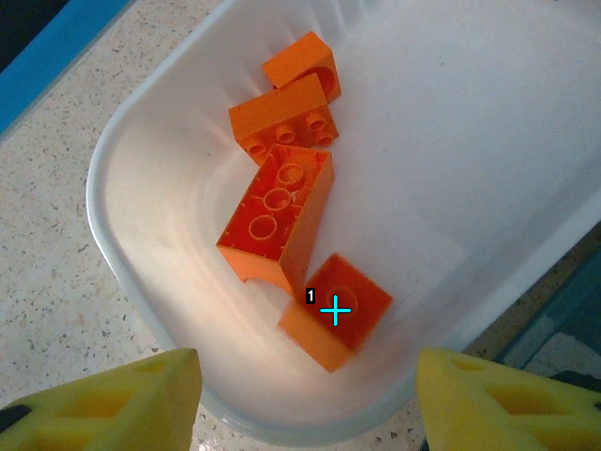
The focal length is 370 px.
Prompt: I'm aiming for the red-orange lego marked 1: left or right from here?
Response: Right

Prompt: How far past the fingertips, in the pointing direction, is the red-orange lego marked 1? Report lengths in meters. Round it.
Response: 0.05 m

